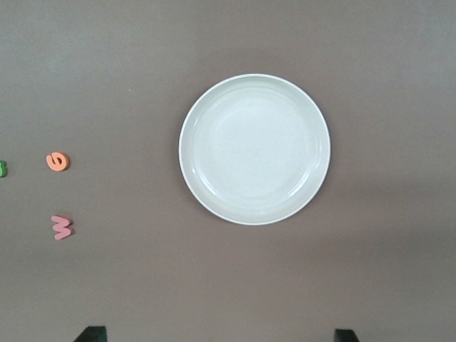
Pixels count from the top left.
The beige plate at pixel x=254, y=149 is roughly 20 centimeters across.
Along the camera's viewing axis, the beige plate at pixel x=254, y=149 is 52 centimeters out.
